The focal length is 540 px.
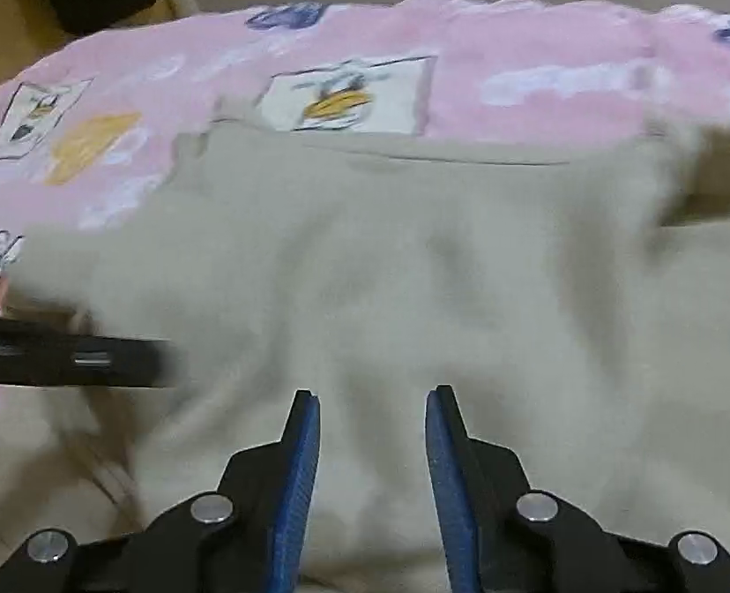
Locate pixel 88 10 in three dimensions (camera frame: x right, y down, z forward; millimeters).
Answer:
(-858, -873, 1329)

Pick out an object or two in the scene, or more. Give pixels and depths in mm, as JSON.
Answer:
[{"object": "sweatshirt", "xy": [538, 304], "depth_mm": 207}, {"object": "bedspread", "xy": [538, 56], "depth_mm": 381}]

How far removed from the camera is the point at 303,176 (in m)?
0.282

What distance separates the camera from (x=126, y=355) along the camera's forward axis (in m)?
0.175

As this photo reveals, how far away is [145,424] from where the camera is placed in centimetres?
21.2

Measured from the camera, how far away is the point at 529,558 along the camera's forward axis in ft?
0.237

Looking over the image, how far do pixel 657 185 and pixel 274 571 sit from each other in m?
0.224

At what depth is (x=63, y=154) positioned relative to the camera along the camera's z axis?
532 mm

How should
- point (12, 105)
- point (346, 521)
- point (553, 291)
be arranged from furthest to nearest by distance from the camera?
point (12, 105)
point (553, 291)
point (346, 521)

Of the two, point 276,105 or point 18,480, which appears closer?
point 18,480

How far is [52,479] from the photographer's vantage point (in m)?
0.231

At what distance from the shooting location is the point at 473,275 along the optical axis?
22.4 cm

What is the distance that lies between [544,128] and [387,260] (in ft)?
0.522

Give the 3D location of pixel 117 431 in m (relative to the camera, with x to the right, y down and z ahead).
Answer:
(-0.112, 0.062, 0.221)

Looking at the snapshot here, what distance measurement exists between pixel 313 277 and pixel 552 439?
12.9cm

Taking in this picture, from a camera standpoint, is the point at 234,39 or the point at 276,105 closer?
the point at 276,105

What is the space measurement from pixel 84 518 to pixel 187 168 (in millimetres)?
204

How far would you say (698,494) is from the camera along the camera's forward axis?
147 mm
